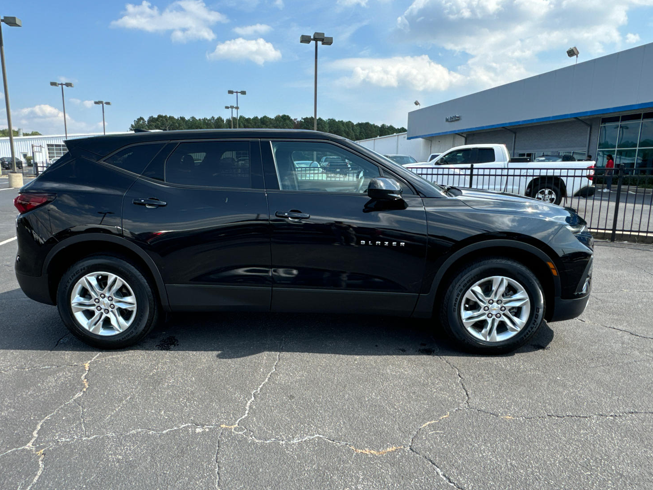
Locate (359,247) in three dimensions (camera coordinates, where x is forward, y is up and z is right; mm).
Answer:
(3307, -20, 257)

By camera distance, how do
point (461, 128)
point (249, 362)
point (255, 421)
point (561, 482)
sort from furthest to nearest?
point (461, 128) → point (249, 362) → point (255, 421) → point (561, 482)

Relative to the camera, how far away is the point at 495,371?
3.23m

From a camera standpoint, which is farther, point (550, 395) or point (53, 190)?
point (53, 190)

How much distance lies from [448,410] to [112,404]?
213 centimetres

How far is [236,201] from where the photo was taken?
3346 mm

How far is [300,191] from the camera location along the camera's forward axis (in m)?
3.38

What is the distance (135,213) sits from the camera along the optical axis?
3355mm

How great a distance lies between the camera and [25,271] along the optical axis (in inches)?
138

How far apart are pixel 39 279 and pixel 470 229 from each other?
3501 millimetres

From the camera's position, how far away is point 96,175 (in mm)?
3479

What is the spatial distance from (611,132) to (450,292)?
26.0 meters

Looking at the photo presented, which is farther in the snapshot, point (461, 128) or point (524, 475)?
point (461, 128)

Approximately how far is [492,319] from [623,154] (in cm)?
2503

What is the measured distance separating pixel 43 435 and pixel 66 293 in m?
1.31

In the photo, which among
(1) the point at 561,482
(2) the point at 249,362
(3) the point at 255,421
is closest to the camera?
(1) the point at 561,482

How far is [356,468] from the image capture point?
220cm

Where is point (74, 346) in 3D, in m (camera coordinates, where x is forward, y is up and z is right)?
(3.61, -0.86, -2.14)

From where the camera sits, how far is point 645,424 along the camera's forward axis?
2584 mm

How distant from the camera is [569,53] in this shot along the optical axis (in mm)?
26487

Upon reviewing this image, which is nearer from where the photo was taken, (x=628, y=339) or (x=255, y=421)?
(x=255, y=421)

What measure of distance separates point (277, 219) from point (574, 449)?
2.36m

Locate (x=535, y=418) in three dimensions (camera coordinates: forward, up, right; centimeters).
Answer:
(264, -105, 126)
